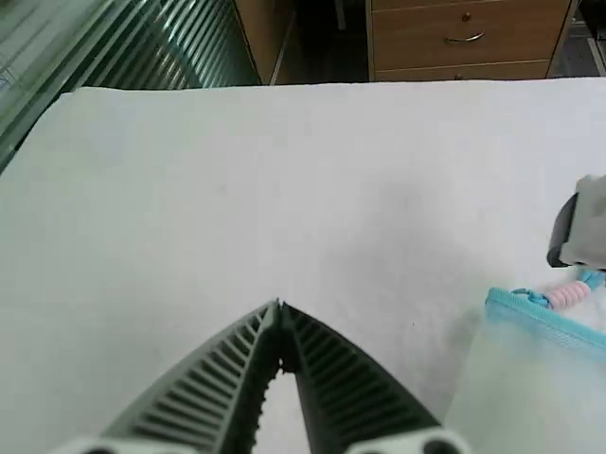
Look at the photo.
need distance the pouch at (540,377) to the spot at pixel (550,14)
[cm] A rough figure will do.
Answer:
115 centimetres.
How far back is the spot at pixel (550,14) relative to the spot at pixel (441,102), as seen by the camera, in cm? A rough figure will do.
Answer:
65 centimetres.
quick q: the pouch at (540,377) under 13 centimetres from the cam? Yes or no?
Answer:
No.
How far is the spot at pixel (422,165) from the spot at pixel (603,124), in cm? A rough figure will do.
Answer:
17 centimetres.
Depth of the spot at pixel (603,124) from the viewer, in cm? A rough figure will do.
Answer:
40 centimetres.
